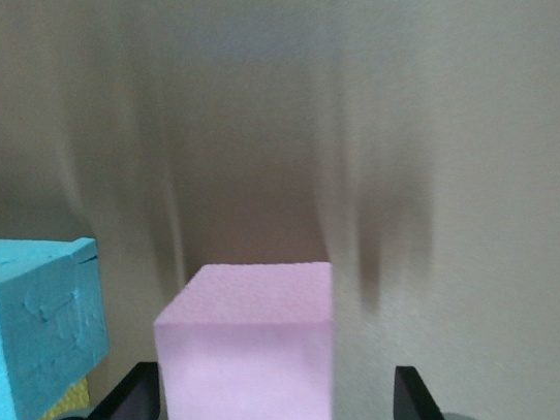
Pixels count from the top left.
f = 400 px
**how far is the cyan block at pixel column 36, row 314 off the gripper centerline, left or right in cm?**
Left by 9.0 cm

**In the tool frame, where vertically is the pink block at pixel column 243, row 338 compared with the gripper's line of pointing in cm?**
Up by 3.5 cm

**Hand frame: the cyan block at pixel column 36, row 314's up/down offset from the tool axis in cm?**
Up by 3.4 cm

